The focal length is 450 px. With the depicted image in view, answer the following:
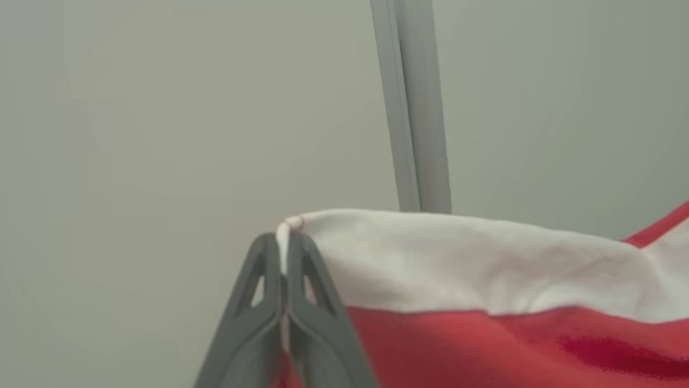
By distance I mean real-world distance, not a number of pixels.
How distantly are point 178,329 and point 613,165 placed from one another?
0.635 meters

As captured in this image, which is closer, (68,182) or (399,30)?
(68,182)

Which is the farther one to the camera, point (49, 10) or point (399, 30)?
point (399, 30)

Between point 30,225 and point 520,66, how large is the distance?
55.7 centimetres

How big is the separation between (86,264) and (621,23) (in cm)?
68.8

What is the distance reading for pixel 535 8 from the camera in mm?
578

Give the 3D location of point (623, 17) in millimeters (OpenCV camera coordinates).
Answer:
(356, -226, 621)

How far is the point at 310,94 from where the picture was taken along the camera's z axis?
0.451 meters

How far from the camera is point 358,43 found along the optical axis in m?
0.473

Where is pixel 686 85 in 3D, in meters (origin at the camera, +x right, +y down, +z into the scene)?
(0.481, -0.153, 0.687)

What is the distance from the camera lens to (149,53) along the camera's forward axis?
36.9 cm

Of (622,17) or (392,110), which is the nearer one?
(392,110)

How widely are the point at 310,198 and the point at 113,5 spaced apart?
24.6 cm

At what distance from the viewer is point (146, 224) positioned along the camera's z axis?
386mm

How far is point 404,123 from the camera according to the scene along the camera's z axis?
520mm

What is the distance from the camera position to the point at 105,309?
377mm

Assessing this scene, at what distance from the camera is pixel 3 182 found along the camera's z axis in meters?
0.324

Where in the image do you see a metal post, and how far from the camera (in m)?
(412, 46), 0.509 m
